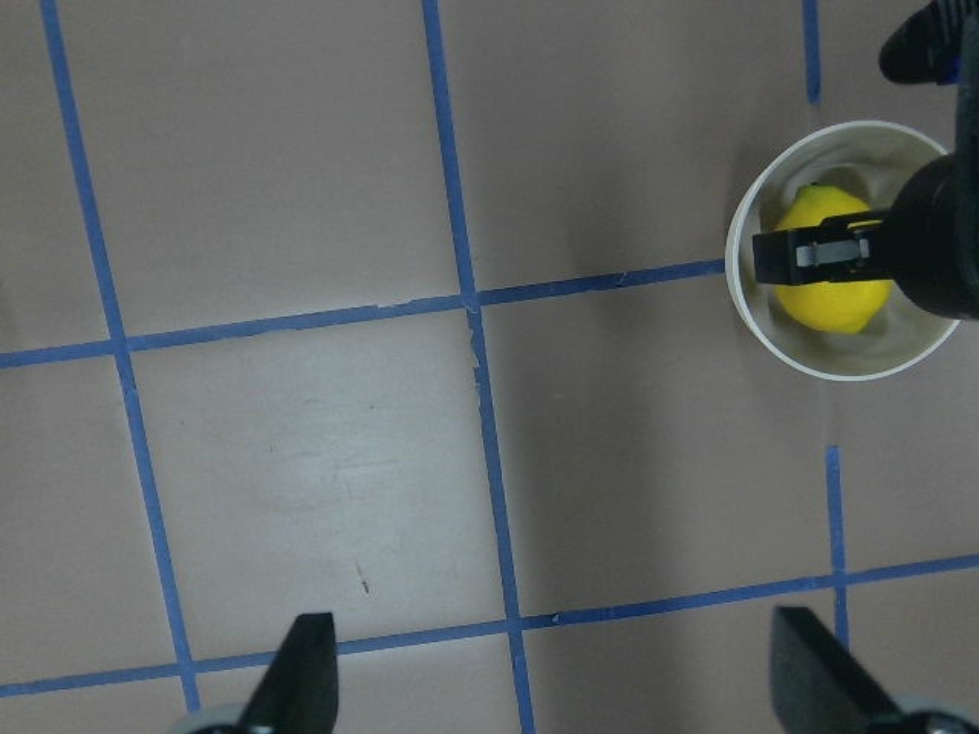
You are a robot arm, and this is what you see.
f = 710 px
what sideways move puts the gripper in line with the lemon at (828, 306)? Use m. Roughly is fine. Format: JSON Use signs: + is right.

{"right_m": 0.19}

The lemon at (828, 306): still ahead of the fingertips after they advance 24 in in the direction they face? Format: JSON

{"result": false}

